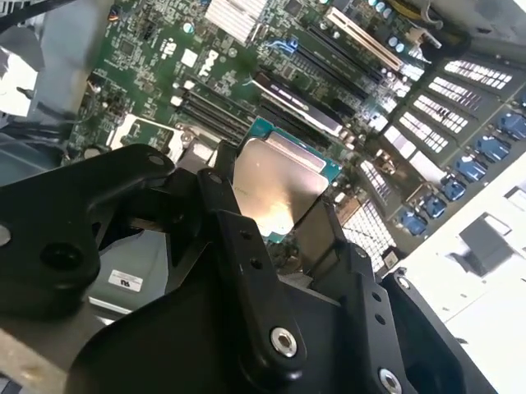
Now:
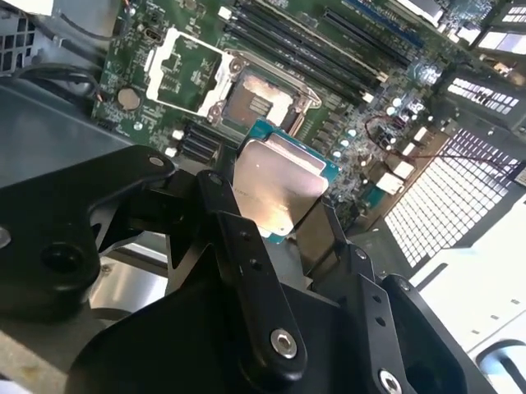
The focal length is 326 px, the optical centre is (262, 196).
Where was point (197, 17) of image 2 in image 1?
[154, 98]
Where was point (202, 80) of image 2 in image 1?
[158, 144]
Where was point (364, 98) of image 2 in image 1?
hidden
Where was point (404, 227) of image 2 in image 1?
hidden
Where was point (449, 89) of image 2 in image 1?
[361, 165]
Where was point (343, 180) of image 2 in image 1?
hidden
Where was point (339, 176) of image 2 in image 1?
hidden
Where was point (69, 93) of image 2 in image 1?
[40, 145]
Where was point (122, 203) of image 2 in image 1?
on the gripper
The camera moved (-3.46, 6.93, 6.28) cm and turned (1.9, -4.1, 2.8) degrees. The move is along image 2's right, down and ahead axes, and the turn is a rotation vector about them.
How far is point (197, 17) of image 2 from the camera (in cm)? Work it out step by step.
In image 1: (154, 98)
Lens distortion: small
Without the rotation = (154, 98) rotated by (-1.9, 4.1, -2.8) degrees = (176, 116)
Shift in y = 116 - 17 = 99 px
Pixels from centre = 116 - 196 = -80 px
Depth = (focal length × move down - pixels from centre × move ahead) / shift = (326 × 6.93 - (-80) × 6.28) / 99 = (2259.18 - (-502.4)) / 99 = 2761.58 / 99 = 27.9 cm
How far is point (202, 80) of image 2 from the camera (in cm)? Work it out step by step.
In image 1: (158, 144)
Lens distortion: small
Without the rotation = (158, 144) rotated by (-1.9, 4.1, -2.8) degrees = (181, 160)
Shift in y = 160 - 80 = 80 px
Pixels from centre = 160 - 196 = -36 px
Depth = (focal length × move down - pixels from centre × move ahead) / shift = (326 × 6.93 - (-36) × 6.28) / 80 = (2259.18 - (-226.08)) / 80 = 2485.26 / 80 = 31.1 cm
